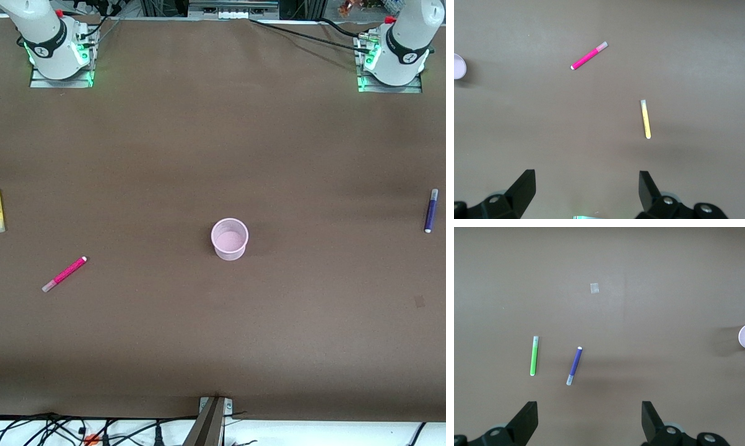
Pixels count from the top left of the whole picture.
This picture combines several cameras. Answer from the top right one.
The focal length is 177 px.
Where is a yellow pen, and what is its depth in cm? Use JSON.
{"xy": [645, 119], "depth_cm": 58.7}
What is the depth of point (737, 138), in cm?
59.9
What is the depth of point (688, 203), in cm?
64.9
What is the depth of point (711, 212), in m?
0.092
